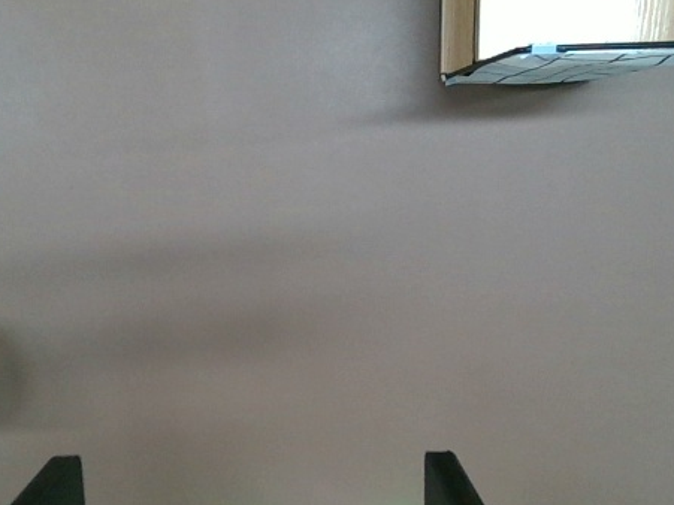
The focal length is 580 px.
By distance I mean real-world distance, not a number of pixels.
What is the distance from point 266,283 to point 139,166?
0.193 metres

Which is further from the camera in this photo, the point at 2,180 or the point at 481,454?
the point at 481,454

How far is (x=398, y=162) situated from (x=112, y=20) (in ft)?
1.120

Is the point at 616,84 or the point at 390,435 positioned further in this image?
the point at 390,435

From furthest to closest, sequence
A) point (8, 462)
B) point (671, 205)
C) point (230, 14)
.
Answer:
point (8, 462)
point (671, 205)
point (230, 14)

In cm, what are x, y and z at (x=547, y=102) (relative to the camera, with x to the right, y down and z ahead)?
(22.2, -16.0, 62.5)

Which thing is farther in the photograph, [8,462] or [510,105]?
[8,462]

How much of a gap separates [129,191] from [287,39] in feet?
0.791

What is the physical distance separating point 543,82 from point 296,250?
0.315 m

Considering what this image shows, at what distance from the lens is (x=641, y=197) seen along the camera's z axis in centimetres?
64.9

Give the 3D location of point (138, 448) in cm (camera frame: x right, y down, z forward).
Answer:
(-24.7, 24.4, 69.8)

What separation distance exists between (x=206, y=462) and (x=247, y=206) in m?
0.324

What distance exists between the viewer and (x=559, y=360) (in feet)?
2.252

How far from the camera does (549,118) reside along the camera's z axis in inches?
24.76

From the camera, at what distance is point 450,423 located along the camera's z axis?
0.700 metres

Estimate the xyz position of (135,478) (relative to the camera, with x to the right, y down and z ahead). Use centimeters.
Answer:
(-25.4, 28.5, 70.6)

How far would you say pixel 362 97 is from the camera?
61.8cm

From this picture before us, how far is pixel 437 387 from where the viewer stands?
0.690 meters

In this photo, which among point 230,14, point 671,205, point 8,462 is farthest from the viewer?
point 8,462

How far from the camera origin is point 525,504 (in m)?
0.725

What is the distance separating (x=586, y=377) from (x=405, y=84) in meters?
0.398

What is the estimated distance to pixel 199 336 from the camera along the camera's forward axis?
0.669 m

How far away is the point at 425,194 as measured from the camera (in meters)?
0.642
